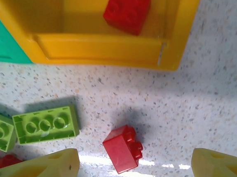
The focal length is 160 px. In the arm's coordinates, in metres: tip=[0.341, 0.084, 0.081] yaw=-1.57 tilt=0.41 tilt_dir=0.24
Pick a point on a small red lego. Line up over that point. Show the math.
Small red lego: pixel (122, 149)
Going straight down, the gripper lands at: (141, 126)
Gap right in the picture ≈ -0.013 m
Gap up in the picture ≈ -0.013 m
Picture right, in the arm's axes = (cos(yaw), sin(yaw)) = (cos(-1.57), sin(-1.57)) = (0.001, -1.000)
Picture up, in the arm's axes = (-sin(yaw), cos(yaw)) = (1.000, 0.001)
Move = gap right * picture right + gap up * picture up = -0.013 * (0.001, -1.000) + (-0.013) * (1.000, 0.001) = (-0.013, 0.013) m
New position = tip + move = (0.341, 0.084) + (-0.013, 0.013) = (0.328, 0.097) m
Distance to move = sqrt((-0.013)^2 + 0.013^2) = 0.018 m
Lined up before the move (within 0.02 m)? 0.018 < 0.02, so yes
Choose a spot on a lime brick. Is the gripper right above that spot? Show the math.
Lime brick: pixel (46, 125)
Going straight down, the gripper lands at: (141, 126)
Gap right in the picture ≈ -0.098 m
Gap up in the picture ≈ 0.000 m
Picture right, in the arm's axes = (cos(yaw), sin(yaw)) = (cos(-1.57), sin(-1.57)) = (0.001, -1.000)
Picture up, in the arm's axes = (-sin(yaw), cos(yaw)) = (1.000, 0.001)
Move = gap right * picture right + gap up * picture up = -0.098 * (0.001, -1.000) + 0.000 * (1.000, 0.001) = (0.000, 0.098) m
New position = tip + move = (0.341, 0.084) + (0.000, 0.098) = (0.341, 0.182) m
Distance to move = sqrt(0.000^2 + 0.098^2) = 0.098 m
Lined up (within 0.02 m)? 0.098 >= 0.02, so no
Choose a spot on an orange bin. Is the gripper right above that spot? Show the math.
Orange bin: pixel (103, 47)
Going straight down, the gripper lands at: (141, 126)
Gap right in the picture ≈ -0.024 m
Gap up in the picture ≈ 0.068 m
Picture right, in the arm's axes = (cos(yaw), sin(yaw)) = (cos(-1.57), sin(-1.57)) = (0.001, -1.000)
Picture up, in the arm's axes = (-sin(yaw), cos(yaw)) = (1.000, 0.001)
Move = gap right * picture right + gap up * picture up = -0.024 * (0.001, -1.000) + 0.068 * (1.000, 0.001) = (0.068, 0.024) m
New position = tip + move = (0.341, 0.084) + (0.068, 0.024) = (0.409, 0.108) m
Distance to move = sqrt(0.068^2 + 0.024^2) = 0.072 m
Lined up (within 0.02 m)? 0.072 >= 0.02, so no
